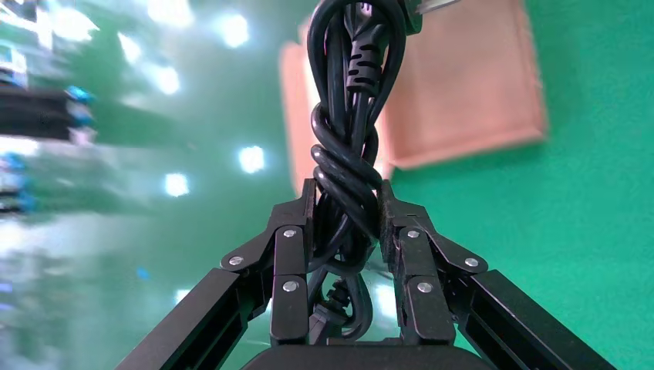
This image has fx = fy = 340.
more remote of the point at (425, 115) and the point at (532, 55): The point at (425, 115)
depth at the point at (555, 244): 40 cm
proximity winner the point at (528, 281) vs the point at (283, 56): The point at (528, 281)
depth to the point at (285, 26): 67 cm
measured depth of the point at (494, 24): 43 cm
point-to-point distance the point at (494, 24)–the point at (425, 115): 14 cm
